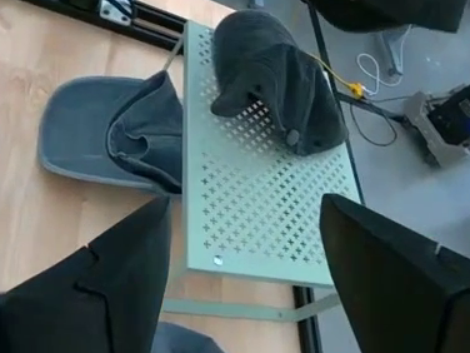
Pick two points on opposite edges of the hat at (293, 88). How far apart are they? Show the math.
True span ≈ 18.2 cm
Endpoints: (213, 50), (342, 112)
Span in pixels = √((342 - 213)² + (112 - 50)²) = 143 px
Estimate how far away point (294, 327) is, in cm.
53.3
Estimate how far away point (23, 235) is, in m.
0.439
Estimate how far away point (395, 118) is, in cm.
259.3
